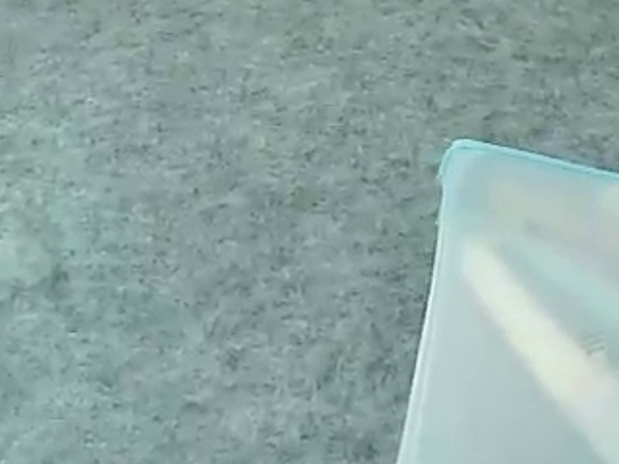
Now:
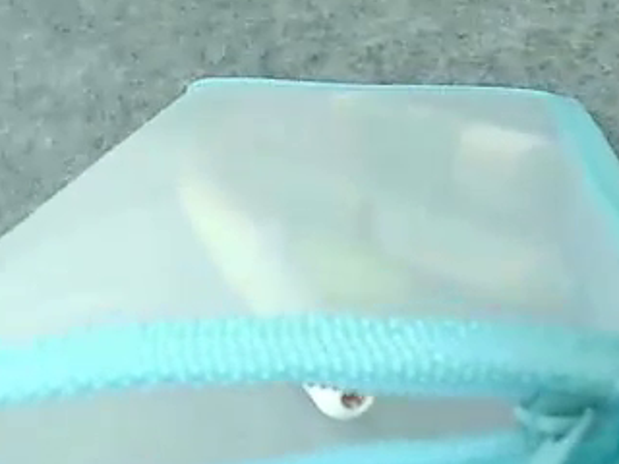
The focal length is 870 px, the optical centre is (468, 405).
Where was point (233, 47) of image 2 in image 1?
[459, 101]
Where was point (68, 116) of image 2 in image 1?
[287, 124]
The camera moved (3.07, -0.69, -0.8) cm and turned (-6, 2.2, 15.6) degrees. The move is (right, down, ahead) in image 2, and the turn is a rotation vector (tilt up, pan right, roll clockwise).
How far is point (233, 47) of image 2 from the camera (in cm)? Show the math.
Same point in image 1: (459, 101)
Lens distortion: small
With the camera's turn undone = (459, 101) rotated by (6, -2.2, -15.6) degrees = (327, 14)
Parallax in x = 327 − 233 = 94 px
Pixels from centre = 327 − 468 = -141 px
Depth = (focal length × move right − pixels from centre × move ahead) / parallax = (870 × 3.07 − (-141) × (-0.8)) / 94 = (2670.9 − 112.8) / 94 = 2558.1 / 94 = 27.2 cm
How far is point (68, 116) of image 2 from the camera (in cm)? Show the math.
Same point in image 1: (287, 124)
Lens distortion: small
With the camera's turn undone = (287, 124) rotated by (6, -2.2, -15.6) degrees = (159, 85)
Parallax in x = 159 − 68 = 91 px
Pixels from centre = 159 − 468 = -309 px
Depth = (focal length × move right − pixels from centre × move ahead) / parallax = (870 × 3.07 − (-309) × (-0.8)) / 91 = (2670.9 − 247.2) / 91 = 2423.7 / 91 = 26.6 cm
